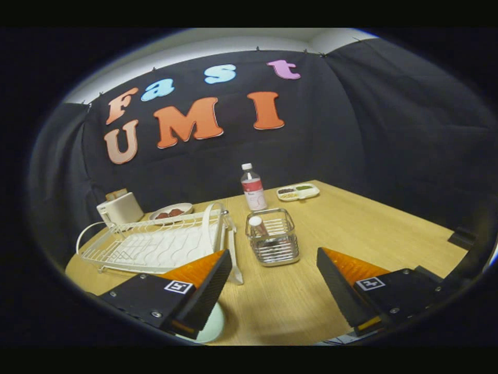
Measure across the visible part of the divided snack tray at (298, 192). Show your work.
Actual size ≈ 15.7 cm
Opposite edges: (277, 196), (318, 188)
Size in pixels = √((318 − 277)² + (196 − 188)²) = 42 px
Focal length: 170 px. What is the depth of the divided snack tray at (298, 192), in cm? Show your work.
Distance from the camera = focal length × actual size / size in pixels = 170 × 15.7 / 42 = 63.5 cm
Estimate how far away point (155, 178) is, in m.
0.747
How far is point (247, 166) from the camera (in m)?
0.502
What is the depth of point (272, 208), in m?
0.555
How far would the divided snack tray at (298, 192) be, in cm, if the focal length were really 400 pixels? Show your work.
Distance from the camera = focal length × actual size / size in pixels = 400 × 15.7 / 42 = 149.5 cm
